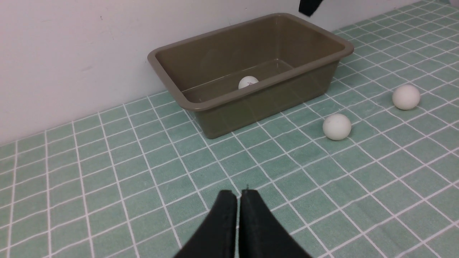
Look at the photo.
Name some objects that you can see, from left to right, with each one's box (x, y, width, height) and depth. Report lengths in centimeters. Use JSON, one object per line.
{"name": "brown storage bin", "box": [148, 14, 206, 125], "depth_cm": 67.1}
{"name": "white ball", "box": [238, 76, 21, 13], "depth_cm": 57.4}
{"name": "white ball", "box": [323, 114, 28, 26], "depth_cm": 47.5}
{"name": "white ball", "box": [392, 85, 29, 25], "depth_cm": 51.3}

